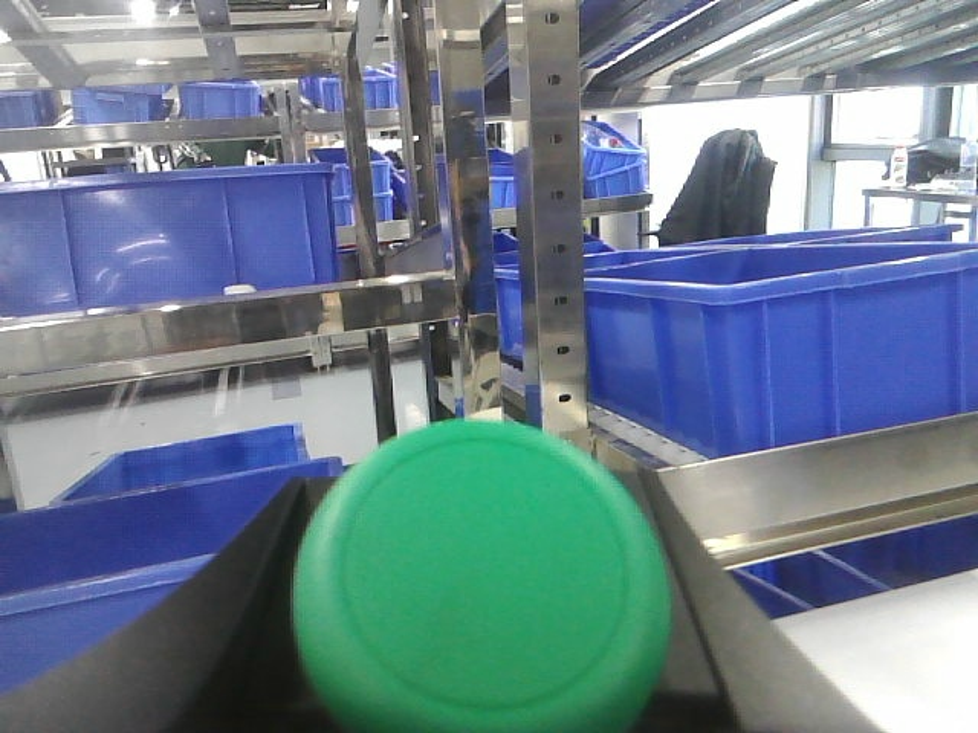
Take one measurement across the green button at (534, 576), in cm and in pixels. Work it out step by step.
Real size ≈ 3.7 cm
Endpoints: (295, 576), (665, 576)
Apparent size = 665 − 295 = 370 px
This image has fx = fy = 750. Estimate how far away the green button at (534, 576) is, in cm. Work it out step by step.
Distance from the camera = focal length × real size / apparent size = 750 × 3.7 / 370 = 7.5 cm
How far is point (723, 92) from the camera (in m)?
1.50
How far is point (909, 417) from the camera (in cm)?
69.9
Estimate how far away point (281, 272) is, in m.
1.00
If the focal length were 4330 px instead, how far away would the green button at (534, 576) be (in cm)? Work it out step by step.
Distance from the camera = focal length × real size / apparent size = 4330 × 3.7 / 370 = 43.3 cm
